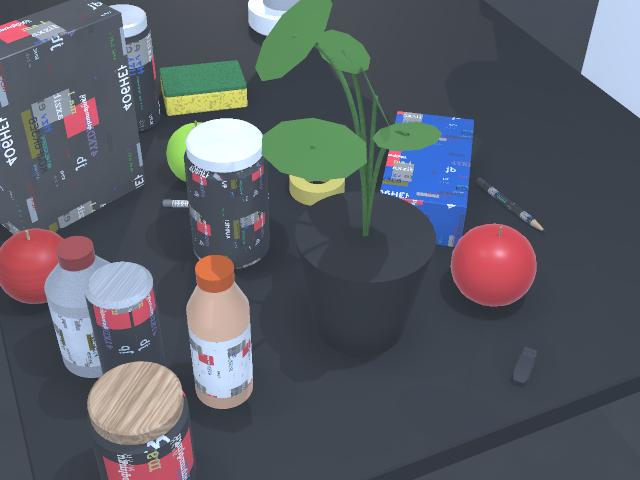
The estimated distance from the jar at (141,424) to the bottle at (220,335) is 4 in.
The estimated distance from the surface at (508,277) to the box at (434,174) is 7 in.
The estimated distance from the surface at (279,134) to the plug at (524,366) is 13 in.
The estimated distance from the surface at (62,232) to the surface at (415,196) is 15 in.
